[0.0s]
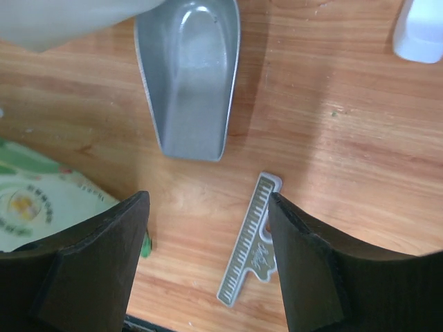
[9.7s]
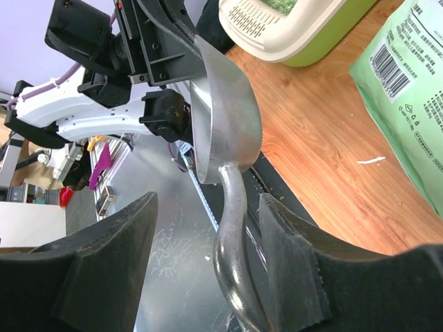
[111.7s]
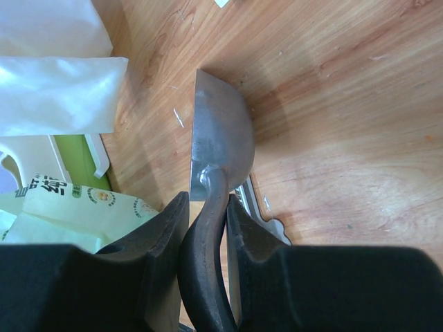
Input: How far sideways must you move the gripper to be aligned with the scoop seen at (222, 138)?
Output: right by 0.8 cm
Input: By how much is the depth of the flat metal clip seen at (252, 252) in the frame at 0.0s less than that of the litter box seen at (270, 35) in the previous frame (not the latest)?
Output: 14.6 cm
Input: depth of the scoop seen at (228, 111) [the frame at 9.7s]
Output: 16.1 cm
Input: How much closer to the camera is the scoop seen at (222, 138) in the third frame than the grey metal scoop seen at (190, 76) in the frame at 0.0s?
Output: 8.3 cm
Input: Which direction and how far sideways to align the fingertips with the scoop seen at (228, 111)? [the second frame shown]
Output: right by 1.2 cm
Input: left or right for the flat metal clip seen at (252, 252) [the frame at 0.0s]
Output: right
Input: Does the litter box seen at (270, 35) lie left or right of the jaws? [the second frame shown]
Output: right
